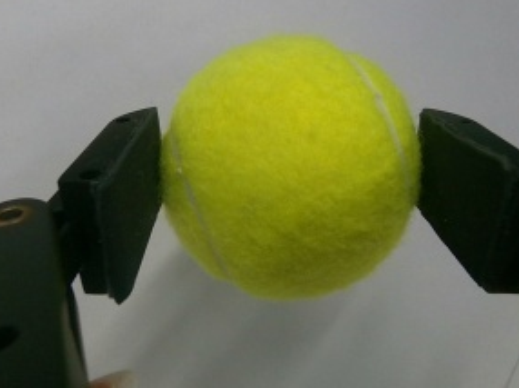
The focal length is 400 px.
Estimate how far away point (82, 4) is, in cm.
20.6
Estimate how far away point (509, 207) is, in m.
0.075
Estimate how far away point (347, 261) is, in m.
0.078
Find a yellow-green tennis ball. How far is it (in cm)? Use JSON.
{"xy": [291, 156], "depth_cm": 6.8}
